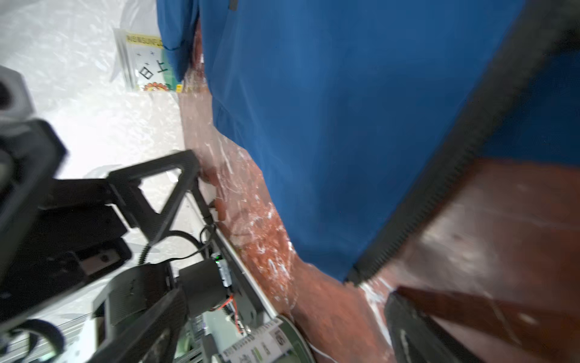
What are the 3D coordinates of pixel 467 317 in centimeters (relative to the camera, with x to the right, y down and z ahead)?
(6.6, 4.4, 7.2)

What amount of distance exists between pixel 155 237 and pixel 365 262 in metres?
0.166

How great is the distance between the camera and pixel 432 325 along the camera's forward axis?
0.227ft

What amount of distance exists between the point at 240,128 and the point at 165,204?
86 millimetres

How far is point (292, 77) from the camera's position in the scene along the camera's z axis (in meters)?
0.107

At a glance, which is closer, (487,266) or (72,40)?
(487,266)

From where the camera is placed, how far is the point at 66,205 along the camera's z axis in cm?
13.2

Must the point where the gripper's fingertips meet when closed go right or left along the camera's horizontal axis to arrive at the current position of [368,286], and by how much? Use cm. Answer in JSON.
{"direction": "right", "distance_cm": 4.6}

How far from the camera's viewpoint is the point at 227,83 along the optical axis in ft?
0.545

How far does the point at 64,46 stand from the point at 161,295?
446 millimetres

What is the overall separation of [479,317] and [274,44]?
143 mm

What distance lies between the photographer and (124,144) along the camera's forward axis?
0.448 meters

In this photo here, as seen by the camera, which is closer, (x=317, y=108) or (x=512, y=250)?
(x=512, y=250)

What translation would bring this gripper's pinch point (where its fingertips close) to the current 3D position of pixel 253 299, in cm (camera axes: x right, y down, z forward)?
(-3.2, 7.4, 13.9)

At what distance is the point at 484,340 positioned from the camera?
0.069m

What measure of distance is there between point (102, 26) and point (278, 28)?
0.473m

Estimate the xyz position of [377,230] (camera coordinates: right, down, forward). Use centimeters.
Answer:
(3.7, 1.7, 7.9)

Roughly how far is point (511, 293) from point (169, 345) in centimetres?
12.1

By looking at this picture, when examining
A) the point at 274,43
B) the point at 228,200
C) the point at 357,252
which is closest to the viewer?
the point at 357,252

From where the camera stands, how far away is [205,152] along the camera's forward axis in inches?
12.83

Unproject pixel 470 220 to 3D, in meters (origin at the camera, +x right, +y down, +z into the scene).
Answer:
(0.062, 0.011, 0.067)

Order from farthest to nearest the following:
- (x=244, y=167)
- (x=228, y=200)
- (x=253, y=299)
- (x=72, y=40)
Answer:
(x=72, y=40) → (x=228, y=200) → (x=253, y=299) → (x=244, y=167)

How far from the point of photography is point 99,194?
0.522ft

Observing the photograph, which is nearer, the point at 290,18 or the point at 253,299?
the point at 290,18

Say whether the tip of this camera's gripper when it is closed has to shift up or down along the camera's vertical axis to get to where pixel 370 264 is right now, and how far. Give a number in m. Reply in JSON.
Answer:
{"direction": "up", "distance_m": 0.020}

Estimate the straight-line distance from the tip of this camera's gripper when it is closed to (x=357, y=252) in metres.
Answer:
0.041

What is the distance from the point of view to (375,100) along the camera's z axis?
0.252 feet
